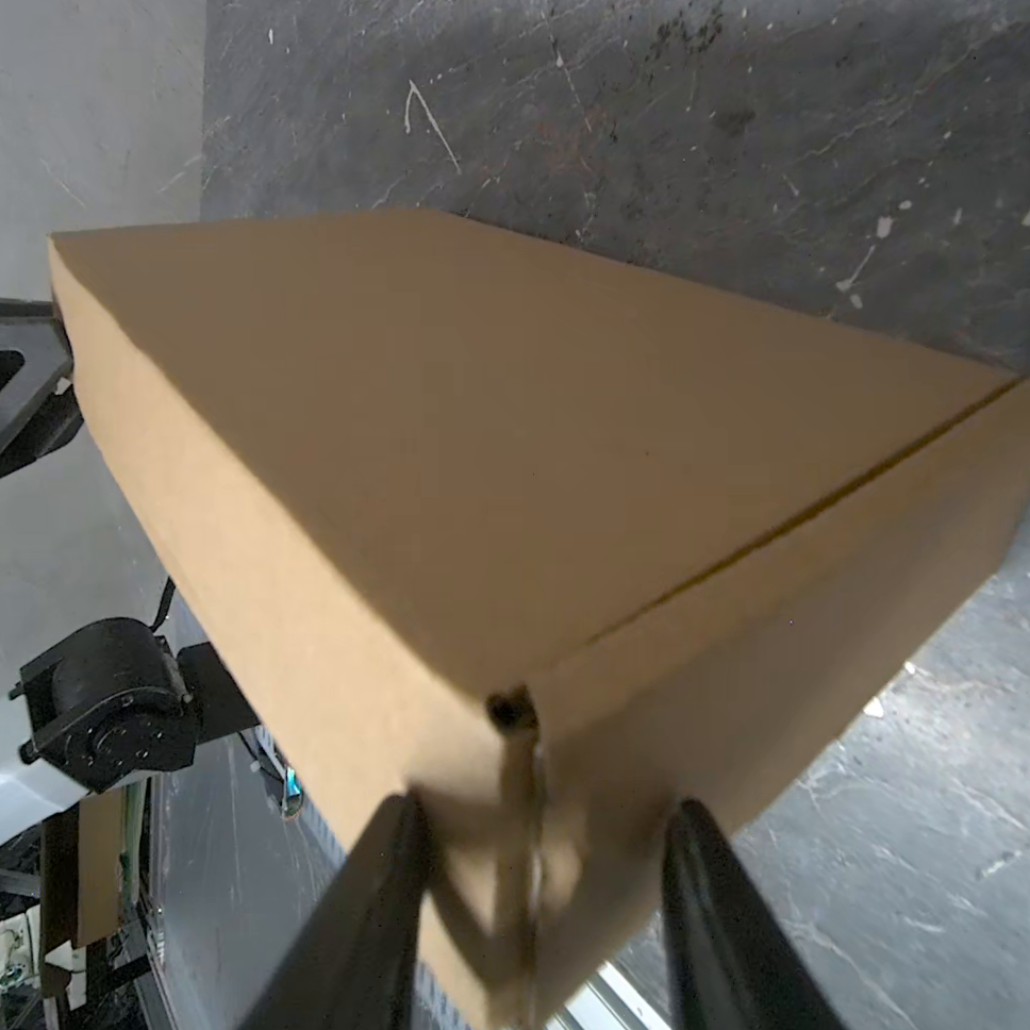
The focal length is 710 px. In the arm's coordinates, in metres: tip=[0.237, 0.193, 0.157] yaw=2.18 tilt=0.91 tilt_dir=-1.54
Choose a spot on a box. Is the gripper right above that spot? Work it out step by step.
Box: at (453, 445)
Going straight down, the gripper lands at: (540, 832)
Offset right in the picture ≈ -0.032 m
Offset up in the picture ≈ 0.047 m
Picture right, in the arm's axes = (cos(yaw), sin(yaw)) = (cos(2.18), sin(2.18)) = (-0.572, 0.820)
Picture up, in the arm's axes = (-sin(yaw), cos(yaw)) = (-0.820, -0.572)
Move = offset right × picture right + offset up × picture up = -0.032 × (-0.572, 0.820) + 0.047 × (-0.820, -0.572) = (-0.020, -0.053) m
New position = tip + move = (0.237, 0.193) + (-0.020, -0.053) = (0.217, 0.140) m
Length of the move = √((-0.020)² + (-0.053)²) = 0.057 m
Lined up (within 0.02 m)? 0.057 ≥ 0.02, so no
